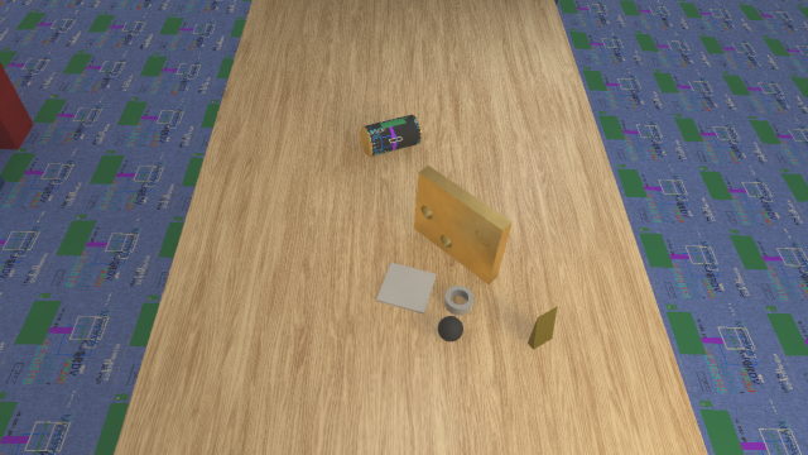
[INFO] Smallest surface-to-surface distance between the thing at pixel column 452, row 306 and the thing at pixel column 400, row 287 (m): 0.027 m
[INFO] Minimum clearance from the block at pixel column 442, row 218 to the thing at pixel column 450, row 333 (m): 0.111 m
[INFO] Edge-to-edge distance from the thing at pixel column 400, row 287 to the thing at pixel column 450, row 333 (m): 0.040 m
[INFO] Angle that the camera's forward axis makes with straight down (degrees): 41 degrees
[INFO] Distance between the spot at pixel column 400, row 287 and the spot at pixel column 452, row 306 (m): 0.101 m
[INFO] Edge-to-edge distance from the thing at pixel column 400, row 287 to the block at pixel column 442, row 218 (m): 0.053 m
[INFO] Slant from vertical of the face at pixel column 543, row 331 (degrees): 10 degrees
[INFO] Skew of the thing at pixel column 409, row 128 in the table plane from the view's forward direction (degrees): 63 degrees
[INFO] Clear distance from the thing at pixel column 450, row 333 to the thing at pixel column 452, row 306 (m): 0.022 m
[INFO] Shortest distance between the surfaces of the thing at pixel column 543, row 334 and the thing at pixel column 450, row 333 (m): 0.112 m
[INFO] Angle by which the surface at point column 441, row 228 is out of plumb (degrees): 1 degree
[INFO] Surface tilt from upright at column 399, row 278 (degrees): 90 degrees
